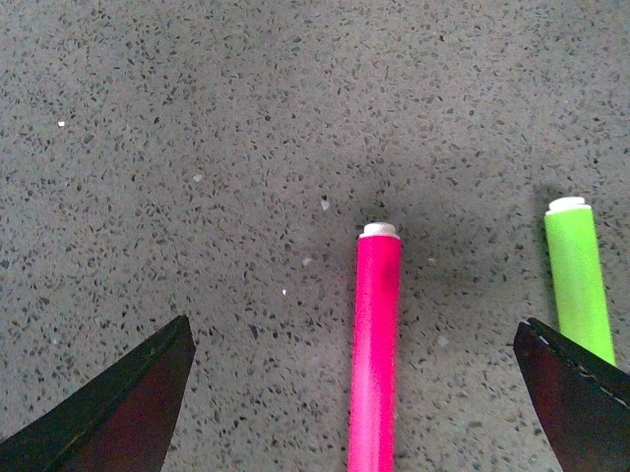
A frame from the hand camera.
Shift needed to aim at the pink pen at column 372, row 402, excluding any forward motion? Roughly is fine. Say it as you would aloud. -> right: one centimetre and down: four centimetres
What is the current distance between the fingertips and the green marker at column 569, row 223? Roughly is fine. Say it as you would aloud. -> nine centimetres
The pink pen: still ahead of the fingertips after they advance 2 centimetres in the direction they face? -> no
